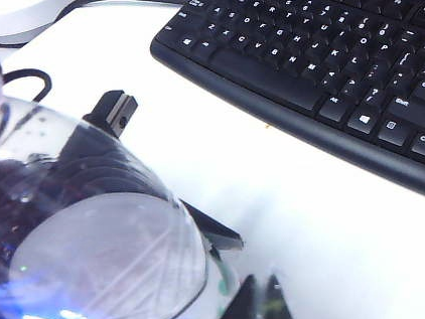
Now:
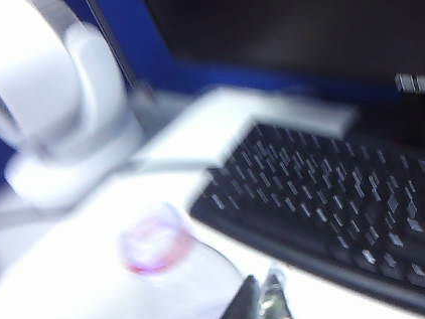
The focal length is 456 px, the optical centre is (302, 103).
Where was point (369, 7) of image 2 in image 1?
out of view
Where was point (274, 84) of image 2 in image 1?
out of view
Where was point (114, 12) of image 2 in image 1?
out of view
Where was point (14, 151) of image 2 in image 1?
out of view
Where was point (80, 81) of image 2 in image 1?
out of view
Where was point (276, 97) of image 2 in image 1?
out of view
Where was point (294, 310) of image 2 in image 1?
[265, 171]
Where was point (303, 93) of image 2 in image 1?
out of view
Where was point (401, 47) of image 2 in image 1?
out of view
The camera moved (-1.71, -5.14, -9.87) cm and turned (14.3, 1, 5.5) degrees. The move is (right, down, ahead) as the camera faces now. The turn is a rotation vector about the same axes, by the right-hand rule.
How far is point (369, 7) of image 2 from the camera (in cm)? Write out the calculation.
In image 1: out of view, so can't triangulate
Estimated depth ≈ 36.4 cm
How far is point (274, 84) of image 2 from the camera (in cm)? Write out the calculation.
In image 1: out of view, so can't triangulate
Estimated depth ≈ 71.8 cm
